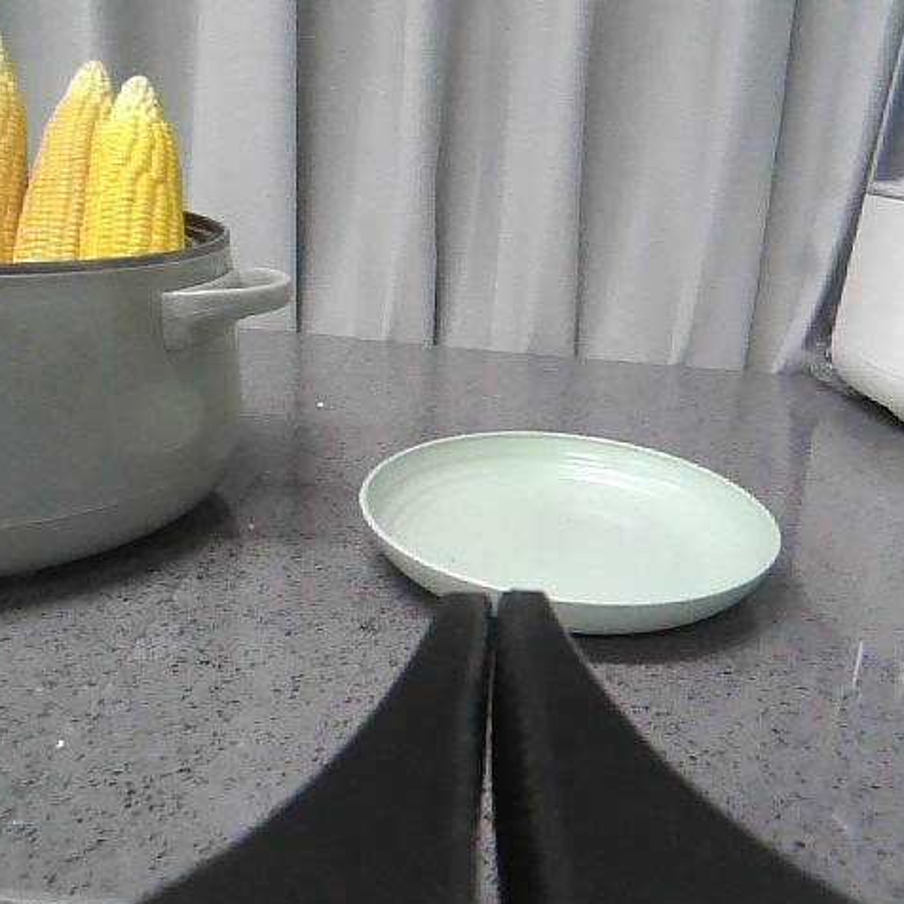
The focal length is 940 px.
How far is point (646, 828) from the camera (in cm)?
6.9
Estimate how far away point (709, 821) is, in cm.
7.0
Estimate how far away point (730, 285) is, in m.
0.840
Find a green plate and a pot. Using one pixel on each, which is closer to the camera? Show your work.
Green plate: pixel (639, 542), depth ≈ 47.2 cm
Pot: pixel (65, 394), depth ≈ 36.5 cm
Comparison: 36.5 < 47.2
Closer: pot
